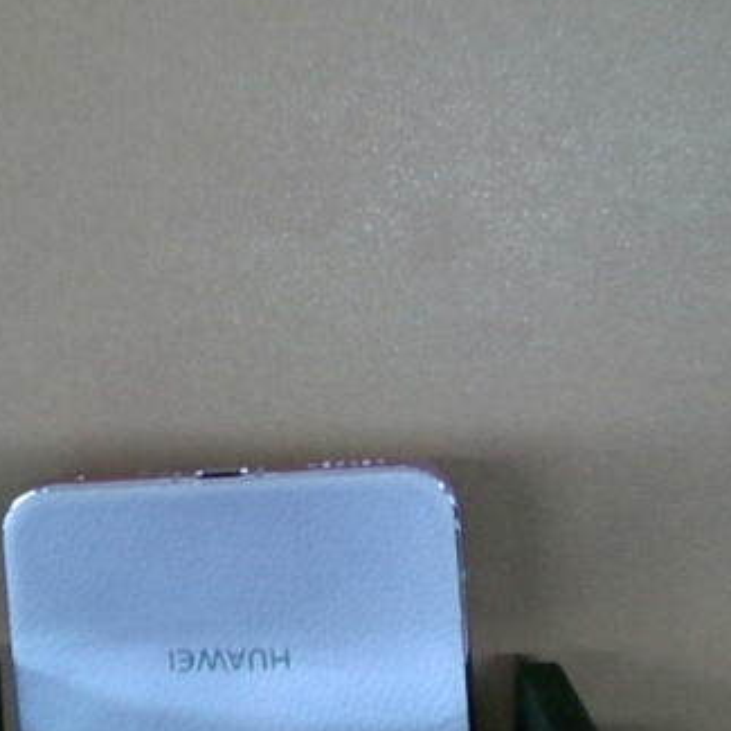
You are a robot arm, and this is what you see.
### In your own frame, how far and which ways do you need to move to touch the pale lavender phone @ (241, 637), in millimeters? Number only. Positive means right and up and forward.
(-1, +20, -28)

